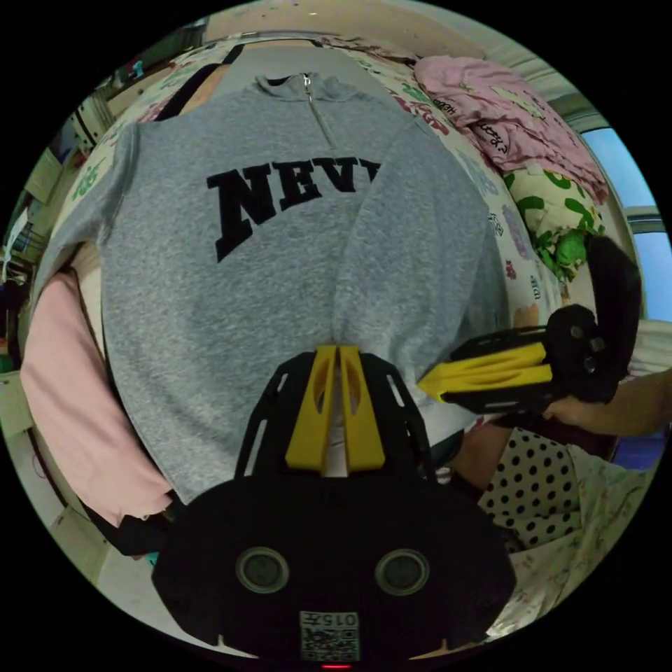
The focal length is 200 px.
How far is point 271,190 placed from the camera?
21.4 centimetres

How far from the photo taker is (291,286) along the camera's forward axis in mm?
227

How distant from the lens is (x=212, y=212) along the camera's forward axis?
7.69 inches

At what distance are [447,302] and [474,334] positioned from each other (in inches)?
3.52

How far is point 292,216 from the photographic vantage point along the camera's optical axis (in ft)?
0.732

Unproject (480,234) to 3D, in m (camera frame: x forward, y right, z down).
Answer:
(0.327, 0.315, -0.239)

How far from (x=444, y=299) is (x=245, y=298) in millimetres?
290

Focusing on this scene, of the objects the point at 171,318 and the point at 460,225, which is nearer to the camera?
the point at 171,318

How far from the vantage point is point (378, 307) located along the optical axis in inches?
10.33

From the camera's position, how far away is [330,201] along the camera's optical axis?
0.236 metres

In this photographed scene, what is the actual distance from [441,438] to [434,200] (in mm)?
439

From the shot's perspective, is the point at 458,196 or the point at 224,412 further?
the point at 458,196

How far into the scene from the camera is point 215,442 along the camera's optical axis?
7.77 inches

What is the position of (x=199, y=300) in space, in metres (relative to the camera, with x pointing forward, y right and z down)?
(0.197, -0.165, -0.050)

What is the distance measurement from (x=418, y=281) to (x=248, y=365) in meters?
0.260

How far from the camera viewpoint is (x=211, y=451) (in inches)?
7.66

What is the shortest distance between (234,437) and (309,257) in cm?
24.4

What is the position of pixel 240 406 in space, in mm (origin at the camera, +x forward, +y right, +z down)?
(212, -117, 76)

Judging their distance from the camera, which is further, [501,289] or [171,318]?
[501,289]

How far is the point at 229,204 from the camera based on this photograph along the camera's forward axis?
200 mm

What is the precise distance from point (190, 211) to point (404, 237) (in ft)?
1.041
